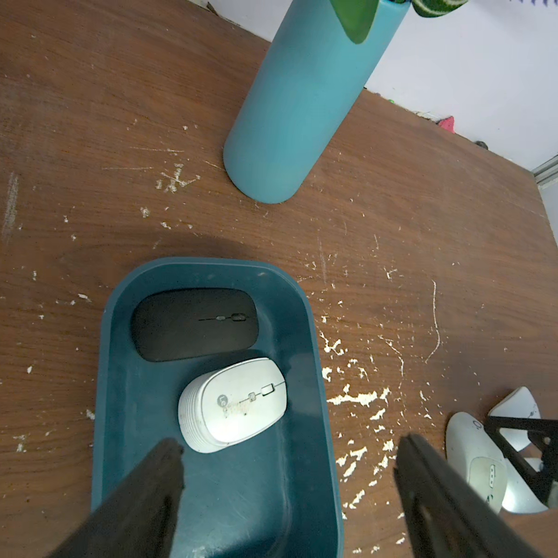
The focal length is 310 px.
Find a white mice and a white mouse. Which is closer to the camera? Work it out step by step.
White mice: pixel (518, 405), depth ≈ 42.7 cm
White mouse: pixel (232, 401), depth ≈ 25.4 cm
Comparison: 25.4 < 42.7
Answer: white mouse
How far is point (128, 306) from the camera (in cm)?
24.2
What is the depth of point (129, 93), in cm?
34.4
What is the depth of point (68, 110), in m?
0.308
